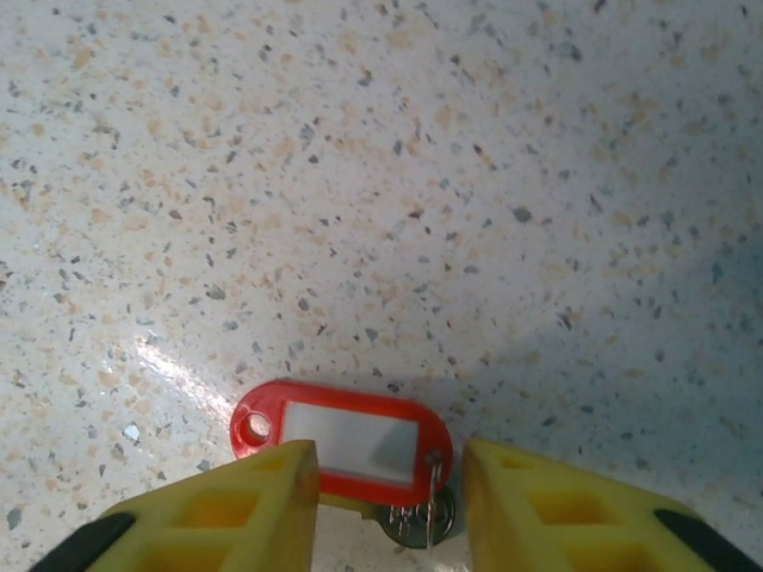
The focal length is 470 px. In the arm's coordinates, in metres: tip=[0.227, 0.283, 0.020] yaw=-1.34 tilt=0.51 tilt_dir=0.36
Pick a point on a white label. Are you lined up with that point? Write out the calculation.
White label: at (341, 439)
Spot straight below the gripper: (392, 452)
Gap right in the picture ≈ -0.012 m
Gap up in the picture ≈ 0.003 m
Picture right, in the arm's axes = (cos(yaw), sin(yaw)) = (cos(-1.34), sin(-1.34)) = (0.229, -0.973)
Picture up, in the arm's axes = (-sin(yaw), cos(yaw)) = (0.973, 0.229)
Move = gap right × picture right + gap up × picture up = -0.012 × (0.229, -0.973) + 0.003 × (0.973, 0.229) = (0.000, 0.012) m
Target = tip + move = (0.227, 0.283) + (0.000, 0.012) = (0.227, 0.295) m
Length of the move = √(0.000² + 0.012²) = 0.012 m
Lined up (within 0.02 m)? 0.012 < 0.02, so yes
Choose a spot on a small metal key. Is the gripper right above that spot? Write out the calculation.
Small metal key: at (417, 521)
Spot straight below the gripper: (392, 452)
Gap right in the picture ≈ 0.005 m
Gap up in the picture ≈ -0.014 m
Picture right, in the arm's axes = (cos(yaw), sin(yaw)) = (cos(-1.34), sin(-1.34)) = (0.229, -0.973)
Picture up, in the arm's axes = (-sin(yaw), cos(yaw)) = (0.973, 0.229)
Move = gap right × picture right + gap up × picture up = 0.005 × (0.229, -0.973) + (-0.014) × (0.973, 0.229) = (-0.012, -0.008) m
Target = tip + move = (0.227, 0.283) + (-0.012, -0.008) = (0.215, 0.275) m
Length of the move = √((-0.012)² + (-0.008)²) = 0.014 m
Lined up (within 0.02 m)? 0.014 < 0.02, so yes
